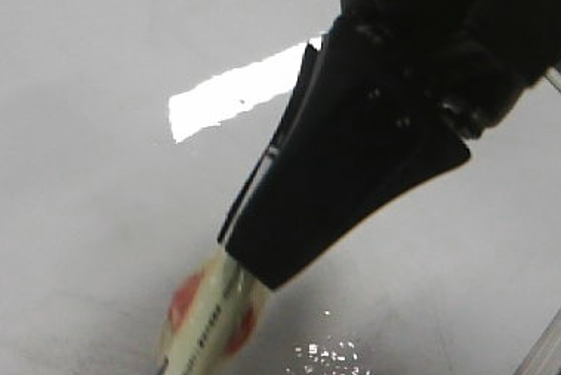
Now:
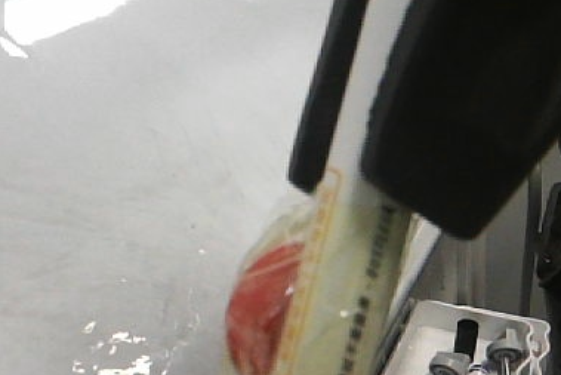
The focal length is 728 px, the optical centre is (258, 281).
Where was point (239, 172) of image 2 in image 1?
[396, 295]
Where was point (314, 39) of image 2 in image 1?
[464, 177]
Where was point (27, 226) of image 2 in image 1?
hidden
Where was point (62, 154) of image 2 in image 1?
hidden
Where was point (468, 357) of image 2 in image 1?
out of view
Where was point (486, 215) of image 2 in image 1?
moved
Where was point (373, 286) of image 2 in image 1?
moved
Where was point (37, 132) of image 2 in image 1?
hidden
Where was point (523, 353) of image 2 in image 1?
out of view
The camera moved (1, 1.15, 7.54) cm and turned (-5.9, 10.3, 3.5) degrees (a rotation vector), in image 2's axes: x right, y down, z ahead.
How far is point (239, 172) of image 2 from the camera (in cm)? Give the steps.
Match in image 1: (396, 295)
Lens distortion: small
With the camera's turn undone = (396, 295) rotated by (5.9, -10.3, -3.5) degrees = (262, 216)
Parallax in y = 216 - 172 = 44 px
Pixels from centre = 216 - 281 = -65 px
Depth = (focal length × move down - pixels from centre × move ahead) / parallax = (728 × 1.15 - (-65) × 7.54) / 44 = (837.2 - (-490.1)) / 44 = 1327.3 / 44 = 30.2 cm
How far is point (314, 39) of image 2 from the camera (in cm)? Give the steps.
Match in image 1: (464, 177)
Lens distortion: small
With the camera's turn undone = (464, 177) rotated by (5.9, -10.3, -3.5) degrees = (322, 95)
Parallax in y = 95 - 39 = 56 px
Pixels from centre = 95 - 281 = -186 px
Depth = (focal length × move down - pixels from centre × move ahead) / parallax = (728 × 1.15 - (-186) × 7.54) / 56 = (837.2 - (-1402.44)) / 56 = 2239.64 / 56 = 40.0 cm
